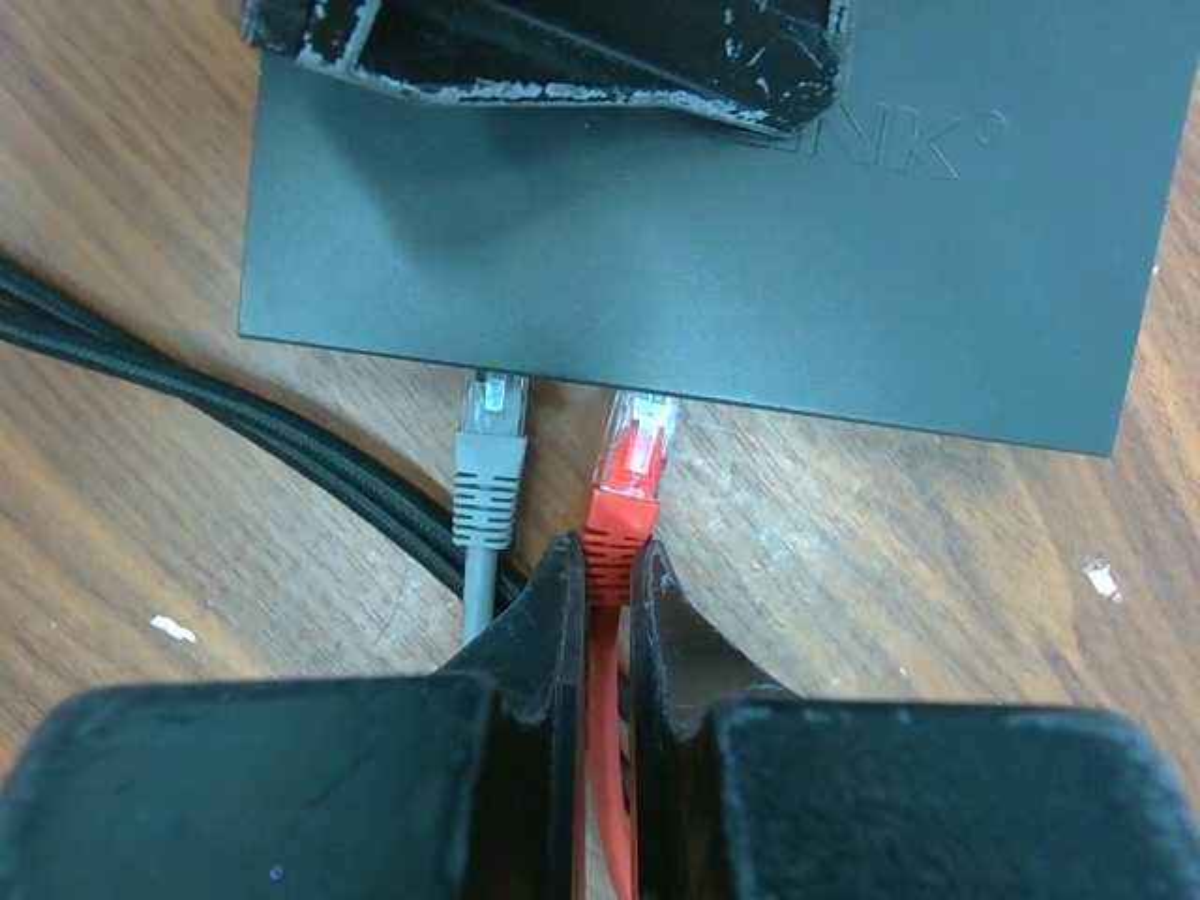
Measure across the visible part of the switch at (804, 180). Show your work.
Actual size ~ 15.5 cm
Edges: (259, 104), (1160, 230)
Size in pixels = sqrt((1160 - 259)**2 + (230 - 104)**2) = 910 px
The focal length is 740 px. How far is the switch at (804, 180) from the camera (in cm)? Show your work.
Depth = focal length * actual size / size in pixels = 740 * 15.5 / 910 = 12.6 cm
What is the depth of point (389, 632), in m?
0.155
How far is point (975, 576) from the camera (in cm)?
16.5
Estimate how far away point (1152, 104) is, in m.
0.129
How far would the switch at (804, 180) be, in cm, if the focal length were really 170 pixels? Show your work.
Depth = focal length * actual size / size in pixels = 170 * 15.5 / 910 = 2.9 cm
